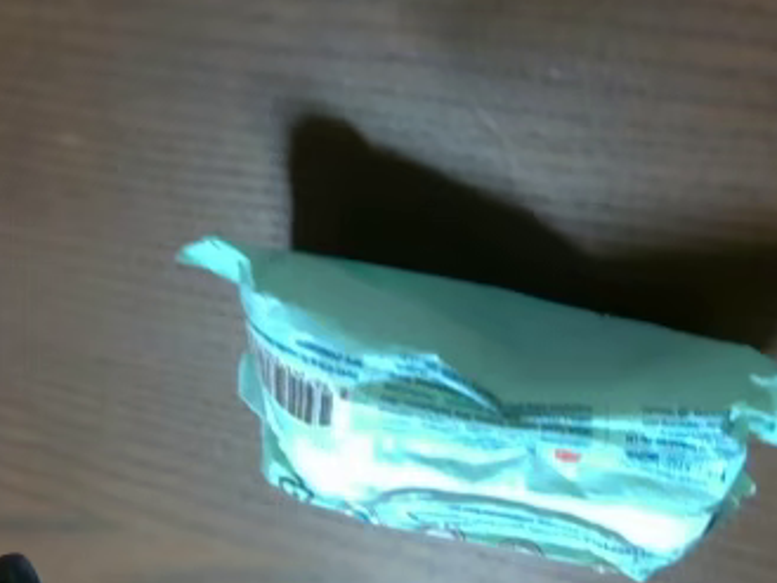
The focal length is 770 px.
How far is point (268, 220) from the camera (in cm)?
17.8
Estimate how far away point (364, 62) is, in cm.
15.5
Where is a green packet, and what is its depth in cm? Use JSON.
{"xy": [501, 418], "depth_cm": 14.4}
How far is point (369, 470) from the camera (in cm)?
16.0
